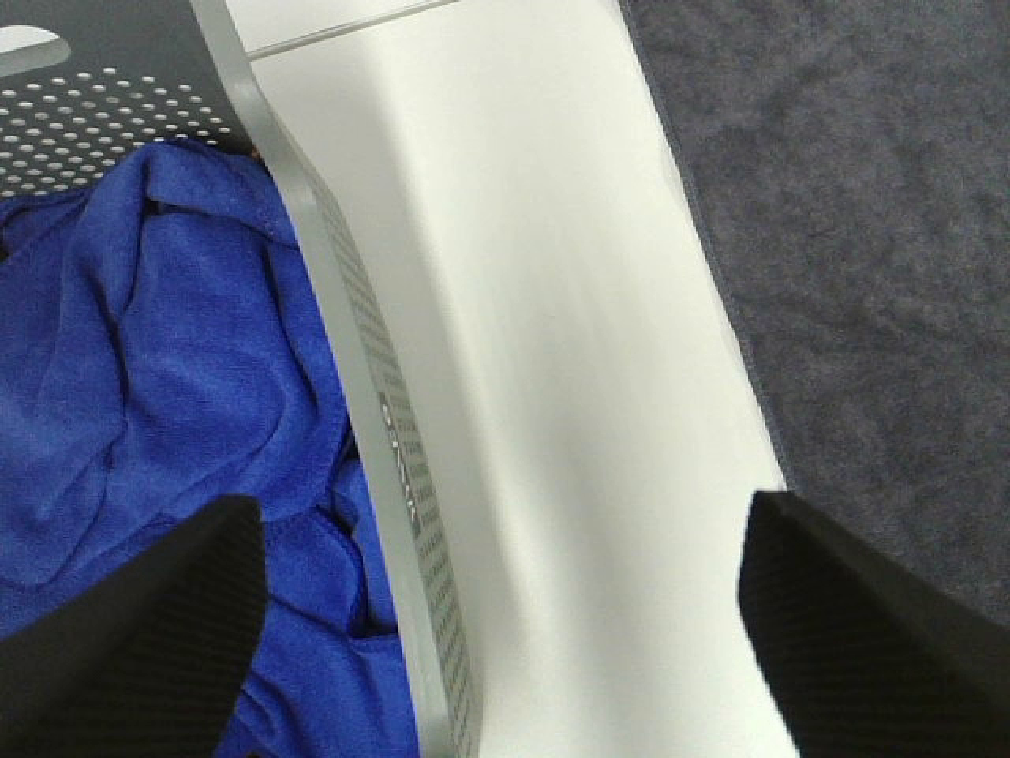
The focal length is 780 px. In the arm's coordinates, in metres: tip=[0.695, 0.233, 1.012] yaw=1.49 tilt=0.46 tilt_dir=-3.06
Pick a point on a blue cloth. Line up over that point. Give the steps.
Blue cloth: pixel (142, 363)
Going straight down, the gripper lands at: (533, 456)
Error right in the picture ≈ -0.170 m
Error up in the picture ≈ 0.040 m
Picture right, in the arm's axes = (cos(yaw), sin(yaw)) = (cos(1.49), sin(1.49)) = (0.081, 0.997)
Picture up, in the arm's axes = (-sin(yaw), cos(yaw)) = (-0.997, 0.081)
Move = error right × picture right + error up × picture up = -0.170 × (0.081, 0.997) + 0.040 × (-0.997, 0.081) = (-0.054, -0.166) m
New position = tip + move = (0.695, 0.233) + (-0.054, -0.166) = (0.641, 0.067) m
Distance to move = √((-0.054)² + (-0.166)²) = 0.175 m
Lined up before the move (within 0.02 m)? 0.175 ≥ 0.02, so no
